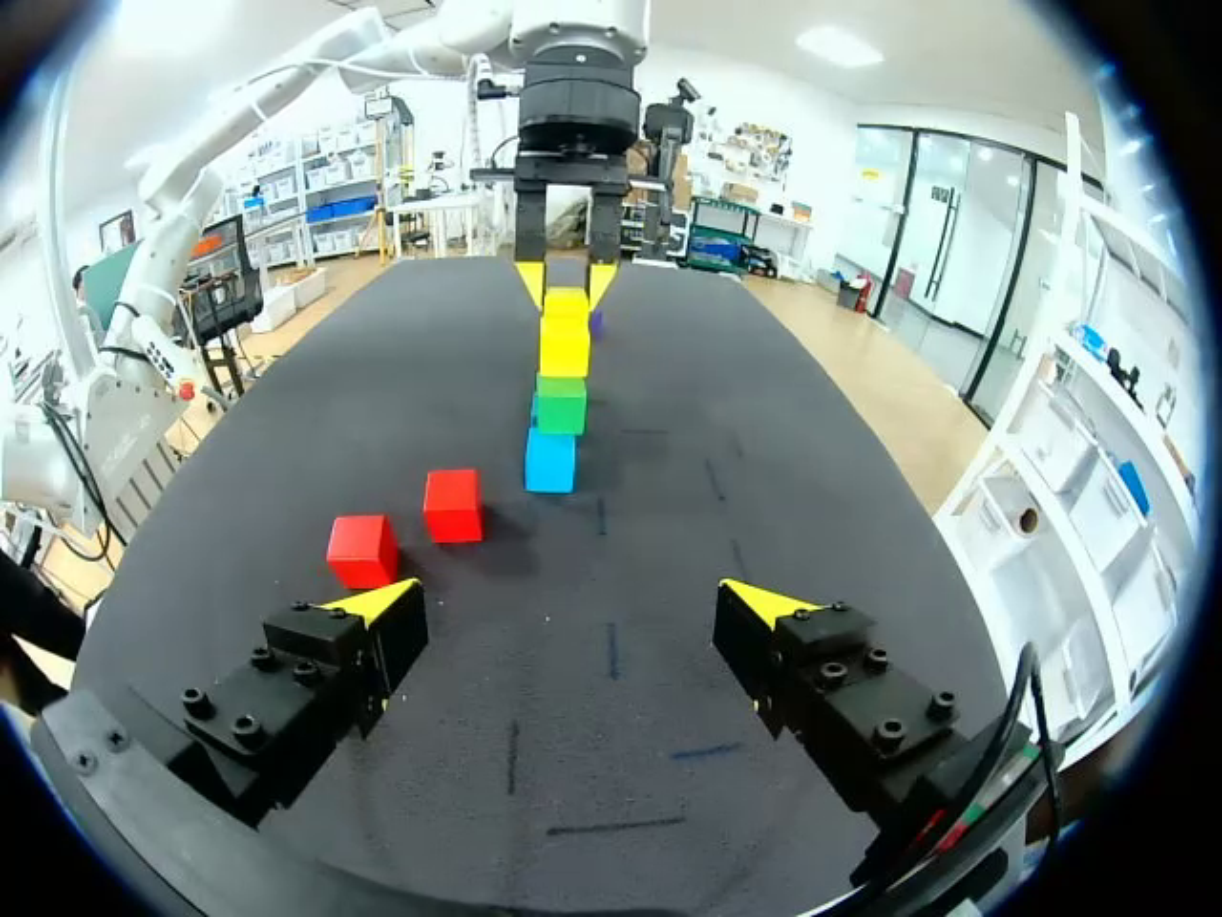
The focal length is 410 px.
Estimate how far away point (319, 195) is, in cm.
317.1
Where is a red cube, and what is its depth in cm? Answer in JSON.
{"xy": [451, 491], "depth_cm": 21.4}
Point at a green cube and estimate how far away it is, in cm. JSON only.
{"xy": [562, 396], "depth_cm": 24.1}
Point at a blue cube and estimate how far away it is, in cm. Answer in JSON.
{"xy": [548, 449], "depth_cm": 24.7}
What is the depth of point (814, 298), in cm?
343.2
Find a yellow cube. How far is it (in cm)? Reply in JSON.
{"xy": [562, 335], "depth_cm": 23.8}
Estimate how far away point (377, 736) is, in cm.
13.0
